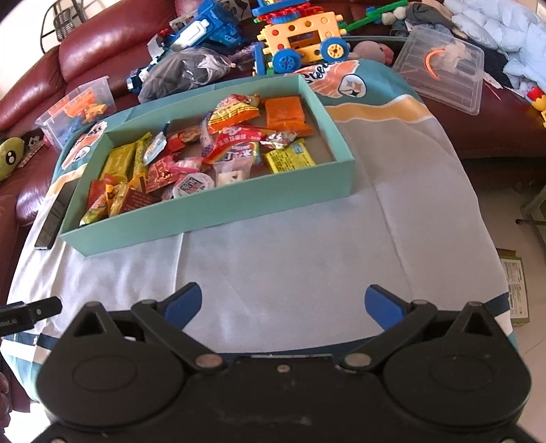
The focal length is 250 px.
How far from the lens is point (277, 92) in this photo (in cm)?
39.9

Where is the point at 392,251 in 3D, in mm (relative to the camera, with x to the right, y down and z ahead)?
(115, 27, 248)

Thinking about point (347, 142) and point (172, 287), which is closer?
point (172, 287)

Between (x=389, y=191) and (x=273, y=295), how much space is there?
0.614ft

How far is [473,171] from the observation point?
2.042 ft

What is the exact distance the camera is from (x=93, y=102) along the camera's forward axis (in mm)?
597

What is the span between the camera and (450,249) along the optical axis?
240 millimetres

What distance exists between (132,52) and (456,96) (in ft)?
4.057

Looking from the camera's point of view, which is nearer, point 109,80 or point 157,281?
point 157,281

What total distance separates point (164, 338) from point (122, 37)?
1286mm

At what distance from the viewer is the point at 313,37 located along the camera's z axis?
0.504 metres

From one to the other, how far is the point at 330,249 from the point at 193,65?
0.644 m

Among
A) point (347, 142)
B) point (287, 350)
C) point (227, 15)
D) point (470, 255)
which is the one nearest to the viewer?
point (287, 350)

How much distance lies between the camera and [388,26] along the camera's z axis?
71.6cm

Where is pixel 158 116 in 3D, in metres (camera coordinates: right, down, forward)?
(-0.222, -0.195, 0.385)

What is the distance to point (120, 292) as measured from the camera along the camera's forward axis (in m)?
0.253

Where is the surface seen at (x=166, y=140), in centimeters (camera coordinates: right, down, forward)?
(-17.4, -12.6, 33.4)

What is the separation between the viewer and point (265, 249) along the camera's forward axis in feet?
0.875

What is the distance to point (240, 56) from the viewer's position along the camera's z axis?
2.049 ft

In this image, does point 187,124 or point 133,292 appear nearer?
point 133,292

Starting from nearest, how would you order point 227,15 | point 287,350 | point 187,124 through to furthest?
point 287,350 < point 187,124 < point 227,15

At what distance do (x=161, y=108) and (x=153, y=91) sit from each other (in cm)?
29.3

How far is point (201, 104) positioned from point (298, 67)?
0.281 metres
